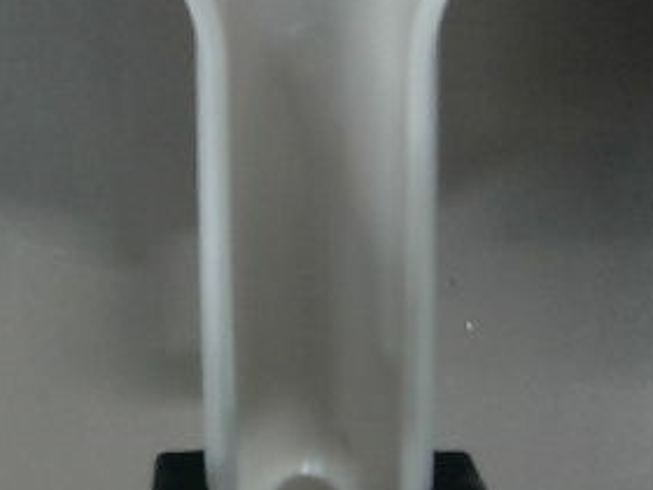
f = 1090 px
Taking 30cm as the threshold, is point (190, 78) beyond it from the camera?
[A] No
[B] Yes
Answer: A
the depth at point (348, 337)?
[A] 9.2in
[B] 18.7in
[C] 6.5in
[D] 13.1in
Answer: C
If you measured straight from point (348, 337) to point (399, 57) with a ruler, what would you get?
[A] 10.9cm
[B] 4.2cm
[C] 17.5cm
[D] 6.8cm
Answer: B
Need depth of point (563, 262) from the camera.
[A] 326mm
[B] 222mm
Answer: B
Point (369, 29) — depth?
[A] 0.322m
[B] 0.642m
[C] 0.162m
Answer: C
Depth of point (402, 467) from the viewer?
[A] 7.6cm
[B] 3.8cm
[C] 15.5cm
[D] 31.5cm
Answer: C
